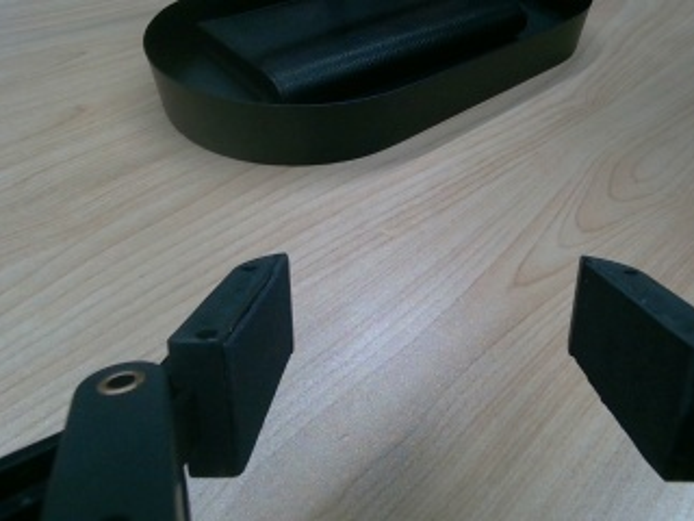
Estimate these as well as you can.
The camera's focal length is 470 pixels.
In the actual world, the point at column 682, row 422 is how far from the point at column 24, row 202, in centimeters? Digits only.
24
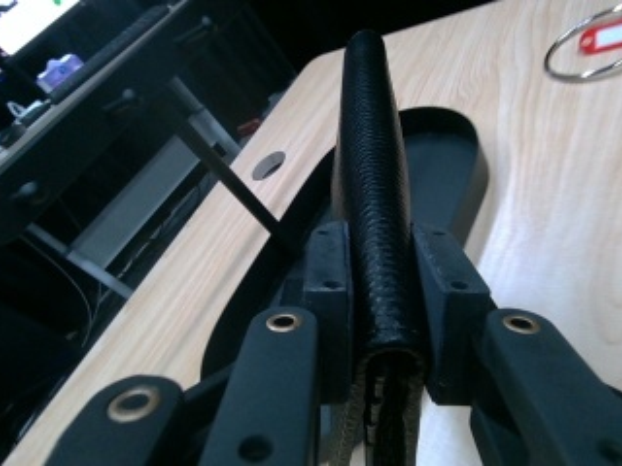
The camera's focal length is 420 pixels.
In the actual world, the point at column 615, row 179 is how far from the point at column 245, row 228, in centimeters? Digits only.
33
